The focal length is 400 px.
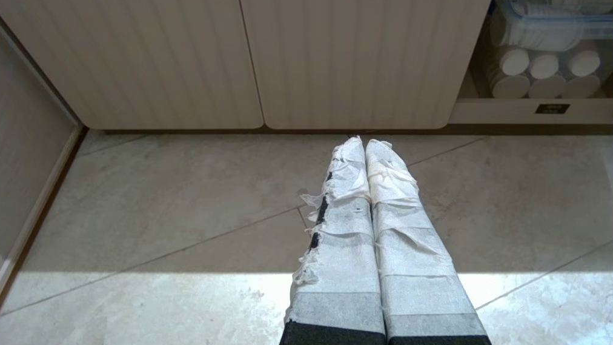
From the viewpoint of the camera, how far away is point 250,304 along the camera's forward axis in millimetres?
755

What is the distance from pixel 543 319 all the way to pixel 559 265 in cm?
12.7

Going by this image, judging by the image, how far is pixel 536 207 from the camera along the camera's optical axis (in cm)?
84.3

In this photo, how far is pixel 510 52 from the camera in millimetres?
815

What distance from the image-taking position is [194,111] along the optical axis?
3.010ft

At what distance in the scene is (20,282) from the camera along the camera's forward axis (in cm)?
81.4

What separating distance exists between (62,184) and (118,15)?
453mm

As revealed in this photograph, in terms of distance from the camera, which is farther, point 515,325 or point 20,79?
point 20,79

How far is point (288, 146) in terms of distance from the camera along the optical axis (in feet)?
3.246

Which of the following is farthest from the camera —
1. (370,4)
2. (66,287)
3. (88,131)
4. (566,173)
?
(88,131)

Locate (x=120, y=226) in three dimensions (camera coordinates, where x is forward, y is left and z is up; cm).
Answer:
(87.5, 40.0, -11.7)

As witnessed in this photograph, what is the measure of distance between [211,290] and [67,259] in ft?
1.040

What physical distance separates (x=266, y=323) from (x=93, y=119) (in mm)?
628

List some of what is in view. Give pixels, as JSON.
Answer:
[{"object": "plastic box", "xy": [578, 10]}]

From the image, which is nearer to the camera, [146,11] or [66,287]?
[146,11]

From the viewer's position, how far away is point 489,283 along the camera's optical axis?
0.750 m

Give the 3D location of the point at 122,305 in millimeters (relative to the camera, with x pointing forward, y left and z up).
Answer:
(768, 350, -255)

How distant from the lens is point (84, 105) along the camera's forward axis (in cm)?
91.9
